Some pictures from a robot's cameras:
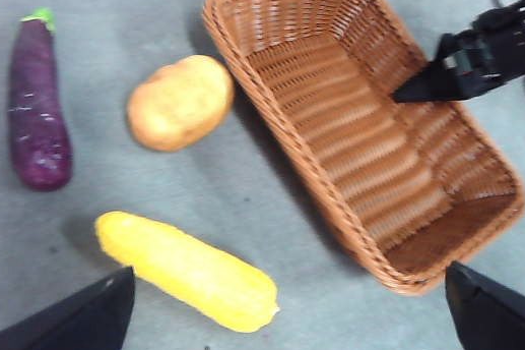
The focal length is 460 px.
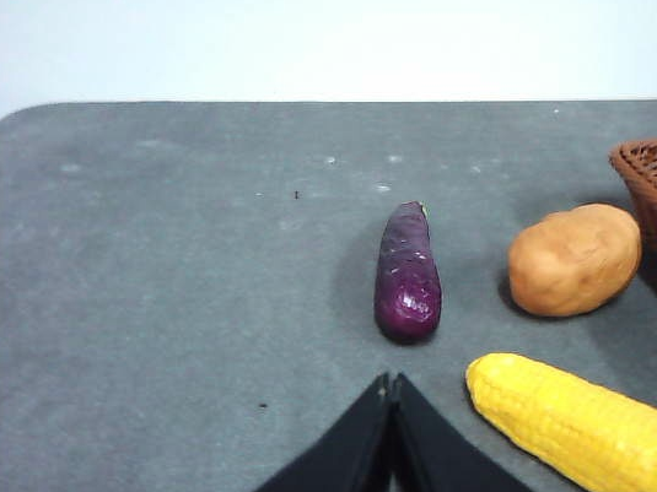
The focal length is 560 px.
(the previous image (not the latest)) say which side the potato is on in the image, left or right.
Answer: left
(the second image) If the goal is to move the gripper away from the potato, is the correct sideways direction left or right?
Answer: left
